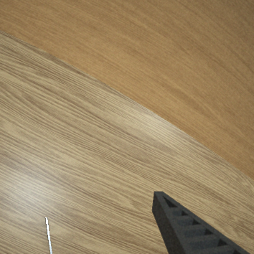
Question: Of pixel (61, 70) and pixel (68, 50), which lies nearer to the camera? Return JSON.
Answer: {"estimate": "pixel (61, 70)"}

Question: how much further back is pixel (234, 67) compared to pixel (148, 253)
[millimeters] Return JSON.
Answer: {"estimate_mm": 1218}

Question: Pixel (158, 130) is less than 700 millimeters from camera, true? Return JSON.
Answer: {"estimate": true}

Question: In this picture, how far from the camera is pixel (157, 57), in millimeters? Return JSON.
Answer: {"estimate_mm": 1193}

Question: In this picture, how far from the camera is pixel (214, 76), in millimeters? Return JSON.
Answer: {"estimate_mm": 1357}

